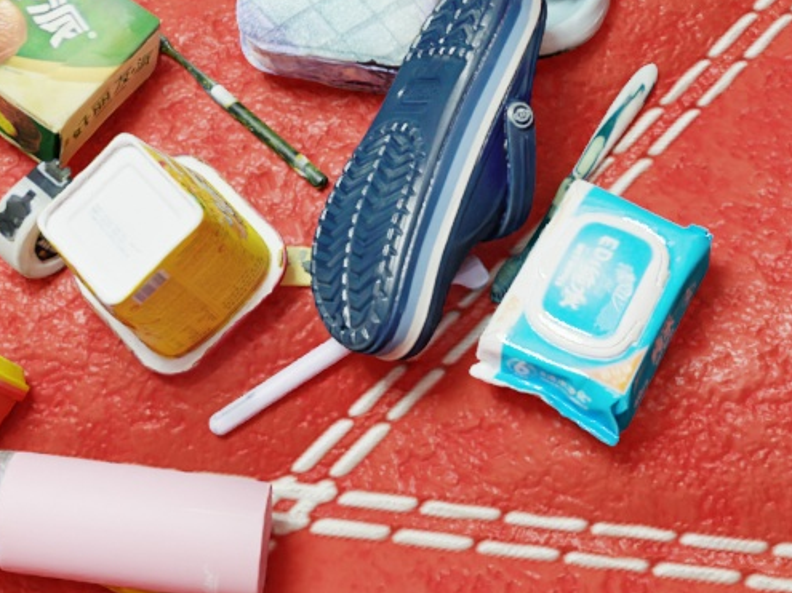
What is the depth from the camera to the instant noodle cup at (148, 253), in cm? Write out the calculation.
Opposite edges: (86, 166), (236, 322)
Actual span across the view ≈ 12.7 cm
Span in the image = √((236 - 86)² + (322 - 166)²) = 216 px
Focal length ≈ 1470 px
Depth = focal length × actual span / span in the image = 1470 × 12.7 / 216 = 86.4 cm
